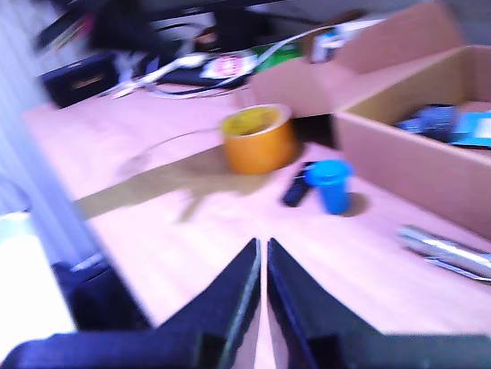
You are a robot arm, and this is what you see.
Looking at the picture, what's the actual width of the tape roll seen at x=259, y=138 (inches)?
The width of the tape roll seen at x=259, y=138 is 3.3 inches.
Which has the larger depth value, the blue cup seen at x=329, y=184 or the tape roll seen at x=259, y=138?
Between the blue cup seen at x=329, y=184 and the tape roll seen at x=259, y=138, the object deeper in the scene is the tape roll.
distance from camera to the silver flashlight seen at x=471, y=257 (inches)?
The silver flashlight seen at x=471, y=257 has a depth from the camera of 10.9 inches.
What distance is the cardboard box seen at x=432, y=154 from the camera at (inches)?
The picture puts the cardboard box seen at x=432, y=154 at a depth of 12.2 inches.
